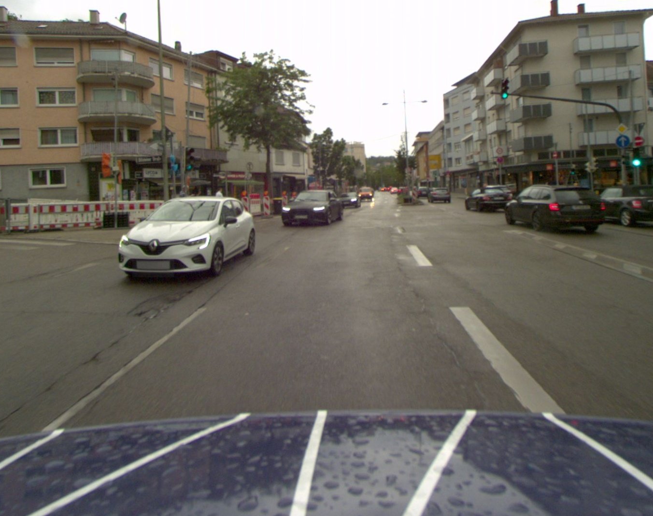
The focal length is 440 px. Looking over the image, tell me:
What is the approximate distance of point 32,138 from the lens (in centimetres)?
2864

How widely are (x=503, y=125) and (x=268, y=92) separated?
28.4 meters

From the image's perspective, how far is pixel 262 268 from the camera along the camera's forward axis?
30.7ft

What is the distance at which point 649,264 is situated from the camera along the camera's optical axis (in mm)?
8684

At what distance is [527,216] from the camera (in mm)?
14524

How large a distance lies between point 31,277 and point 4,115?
87.2 ft

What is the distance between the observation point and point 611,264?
8670 mm

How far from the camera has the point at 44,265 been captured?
1018 cm

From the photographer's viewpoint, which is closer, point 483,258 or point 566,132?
point 483,258

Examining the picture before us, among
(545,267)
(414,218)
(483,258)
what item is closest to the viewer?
(545,267)

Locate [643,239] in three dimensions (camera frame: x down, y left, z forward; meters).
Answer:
(-0.55, -8.54, 12.00)

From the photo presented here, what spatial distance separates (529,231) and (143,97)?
91.6ft

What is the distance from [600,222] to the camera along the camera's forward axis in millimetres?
12051

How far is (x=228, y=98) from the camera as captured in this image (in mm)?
34143

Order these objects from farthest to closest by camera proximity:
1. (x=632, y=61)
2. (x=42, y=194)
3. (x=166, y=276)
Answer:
(x=632, y=61)
(x=42, y=194)
(x=166, y=276)

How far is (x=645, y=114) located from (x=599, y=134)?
15.8 feet

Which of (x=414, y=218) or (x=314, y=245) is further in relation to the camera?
(x=414, y=218)

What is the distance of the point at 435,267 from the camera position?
883cm

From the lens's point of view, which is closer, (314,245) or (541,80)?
(314,245)

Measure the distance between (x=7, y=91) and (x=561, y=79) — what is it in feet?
145

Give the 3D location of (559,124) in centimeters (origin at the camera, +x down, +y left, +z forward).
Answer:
(-1210, -2114, 3860)

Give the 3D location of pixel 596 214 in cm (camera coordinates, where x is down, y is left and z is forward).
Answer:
(-124, -744, 1213)

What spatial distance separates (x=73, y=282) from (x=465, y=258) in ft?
25.8
